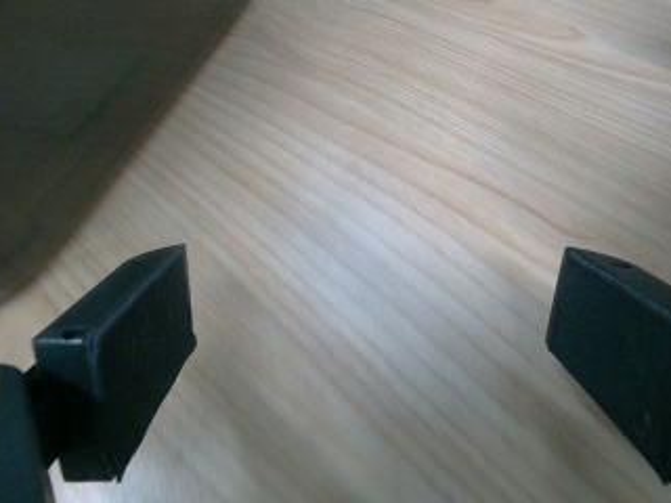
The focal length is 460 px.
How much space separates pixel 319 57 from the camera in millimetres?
186

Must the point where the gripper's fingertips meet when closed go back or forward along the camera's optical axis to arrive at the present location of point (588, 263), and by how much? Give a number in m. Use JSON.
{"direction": "back", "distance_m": 0.032}

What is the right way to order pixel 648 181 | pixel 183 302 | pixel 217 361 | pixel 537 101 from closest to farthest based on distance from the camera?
pixel 183 302
pixel 217 361
pixel 648 181
pixel 537 101

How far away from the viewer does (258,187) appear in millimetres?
149

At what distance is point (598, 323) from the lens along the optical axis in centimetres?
7.8

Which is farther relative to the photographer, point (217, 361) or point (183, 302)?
point (217, 361)

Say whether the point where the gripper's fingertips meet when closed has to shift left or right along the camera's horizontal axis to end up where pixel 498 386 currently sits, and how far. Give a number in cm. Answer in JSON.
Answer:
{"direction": "right", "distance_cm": 3.4}

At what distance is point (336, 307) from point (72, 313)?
2.79 inches

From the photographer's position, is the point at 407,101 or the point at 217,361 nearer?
the point at 217,361

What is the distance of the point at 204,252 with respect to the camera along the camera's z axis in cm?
13.6

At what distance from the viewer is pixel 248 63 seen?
0.185 meters

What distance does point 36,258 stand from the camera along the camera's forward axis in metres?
0.136

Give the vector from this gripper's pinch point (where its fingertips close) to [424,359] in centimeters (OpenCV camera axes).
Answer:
(1.7, 2.1, 0.5)

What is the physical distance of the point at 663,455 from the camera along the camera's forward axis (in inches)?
2.53

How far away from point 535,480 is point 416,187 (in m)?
0.087

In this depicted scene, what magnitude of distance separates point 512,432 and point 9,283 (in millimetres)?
143

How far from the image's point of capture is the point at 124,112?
0.170 meters

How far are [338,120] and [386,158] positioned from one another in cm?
2.5

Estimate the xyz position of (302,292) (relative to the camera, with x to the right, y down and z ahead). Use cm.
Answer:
(-0.9, 1.1, 12.8)

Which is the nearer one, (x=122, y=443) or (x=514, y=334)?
(x=122, y=443)

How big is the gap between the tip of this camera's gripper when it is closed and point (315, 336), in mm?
21

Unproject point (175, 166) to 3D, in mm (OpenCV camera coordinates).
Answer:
(-55, -29, 155)

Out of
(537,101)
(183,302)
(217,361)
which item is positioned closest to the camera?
(183,302)

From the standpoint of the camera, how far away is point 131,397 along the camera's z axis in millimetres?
71

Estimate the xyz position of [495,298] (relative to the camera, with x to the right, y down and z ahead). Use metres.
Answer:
(0.044, 0.013, 0.126)

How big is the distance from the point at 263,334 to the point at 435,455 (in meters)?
0.052

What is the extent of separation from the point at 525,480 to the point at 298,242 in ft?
0.274
